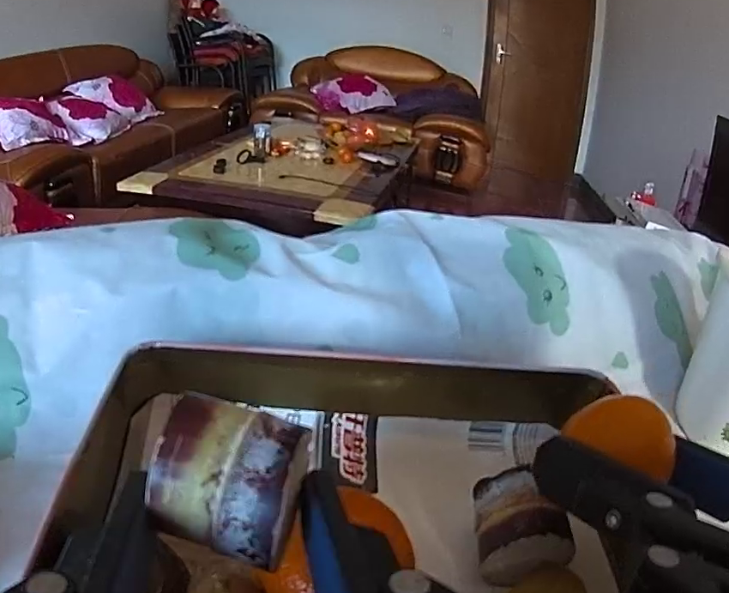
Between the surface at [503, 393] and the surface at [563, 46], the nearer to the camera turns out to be the surface at [503, 393].
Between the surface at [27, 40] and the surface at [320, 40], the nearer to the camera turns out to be the surface at [27, 40].
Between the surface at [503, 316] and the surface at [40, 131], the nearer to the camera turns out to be the surface at [503, 316].
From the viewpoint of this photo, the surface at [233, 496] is 0.09m away.
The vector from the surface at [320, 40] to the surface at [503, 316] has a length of 4.27m.
